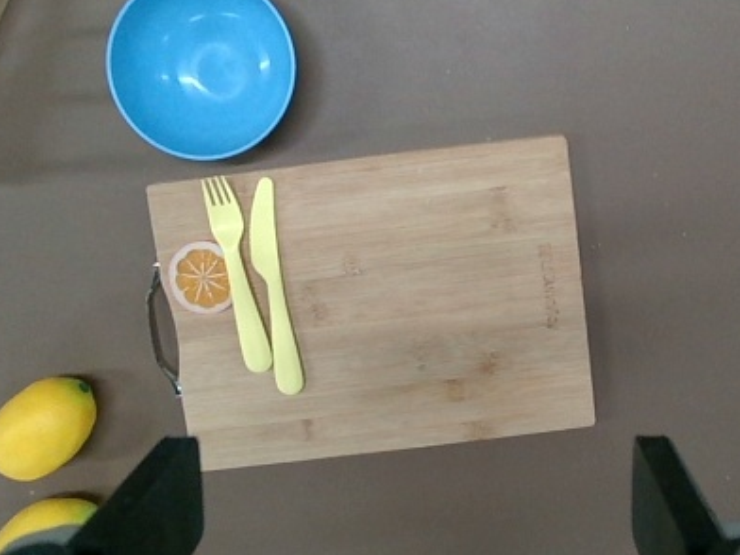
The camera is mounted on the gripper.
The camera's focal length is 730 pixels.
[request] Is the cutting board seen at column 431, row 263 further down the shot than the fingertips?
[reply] No.
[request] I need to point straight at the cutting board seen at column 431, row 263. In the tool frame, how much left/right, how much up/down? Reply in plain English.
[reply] It's 0.7 in to the left and 1.6 in down in the gripper's frame.
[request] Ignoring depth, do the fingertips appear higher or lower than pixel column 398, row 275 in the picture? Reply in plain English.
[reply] In the picture, the fingertips appear lower than pixel column 398, row 275.
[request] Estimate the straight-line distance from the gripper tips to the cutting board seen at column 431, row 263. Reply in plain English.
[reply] I estimate 16.1 in.
